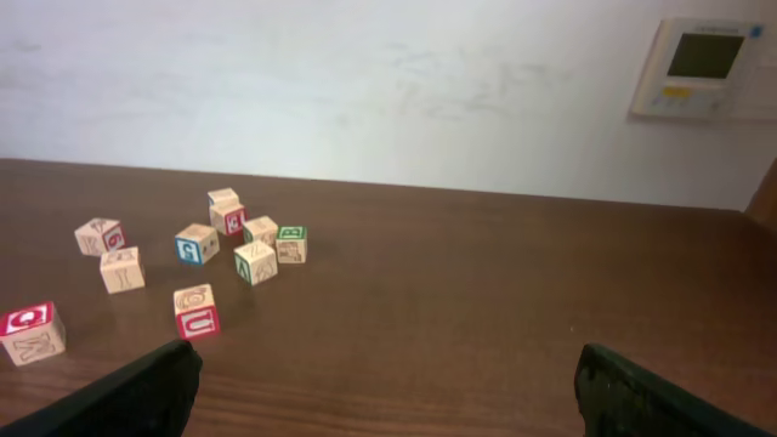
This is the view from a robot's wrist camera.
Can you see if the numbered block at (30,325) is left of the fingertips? Yes
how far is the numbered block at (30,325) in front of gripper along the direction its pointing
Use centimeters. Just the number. 16.0
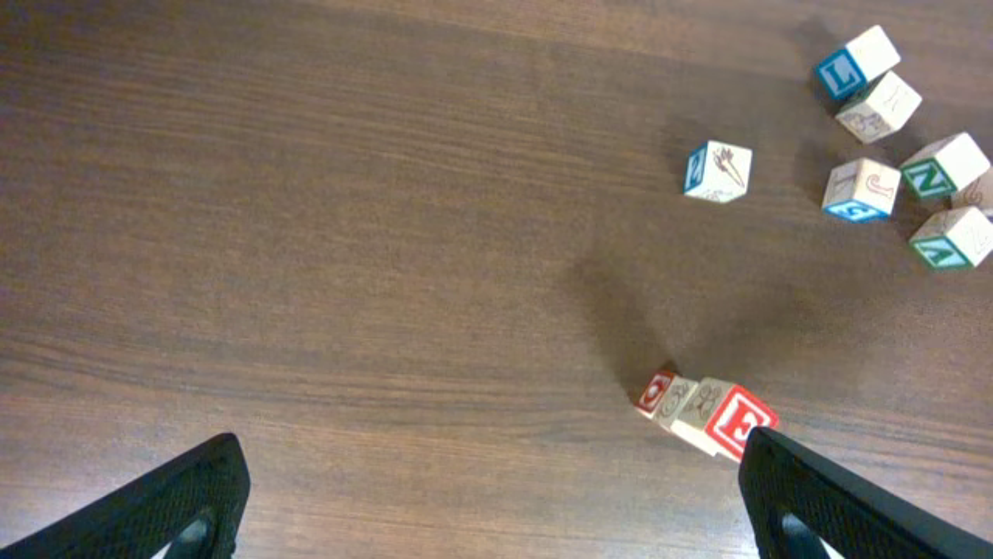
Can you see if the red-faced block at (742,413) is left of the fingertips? No
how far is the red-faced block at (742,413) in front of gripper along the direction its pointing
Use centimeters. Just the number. 12.6
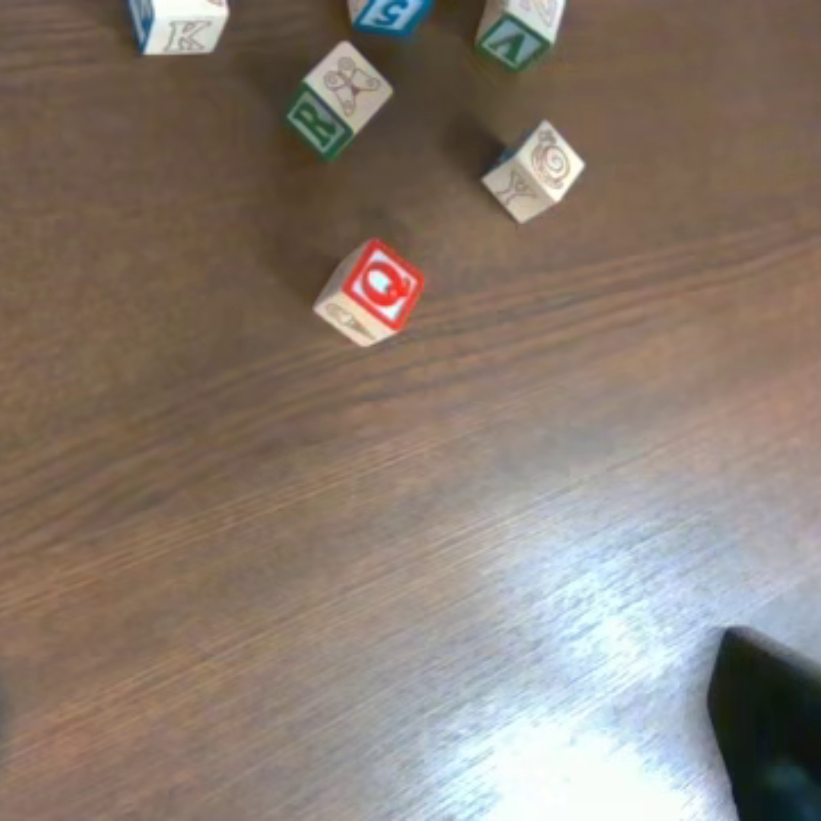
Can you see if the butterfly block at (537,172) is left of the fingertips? No
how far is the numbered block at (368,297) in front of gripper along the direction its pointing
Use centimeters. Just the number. 21.9
